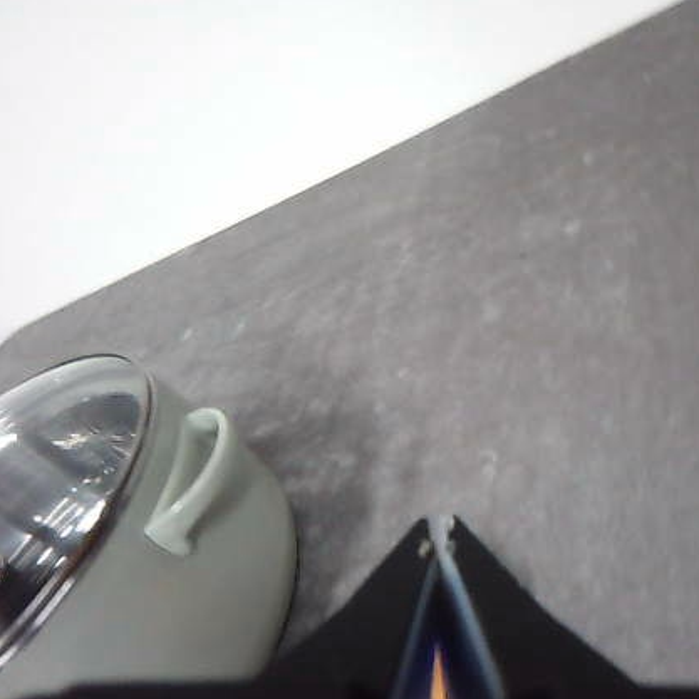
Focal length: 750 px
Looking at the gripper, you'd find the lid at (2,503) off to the left in this shot.
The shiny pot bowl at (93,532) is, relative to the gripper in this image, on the left.
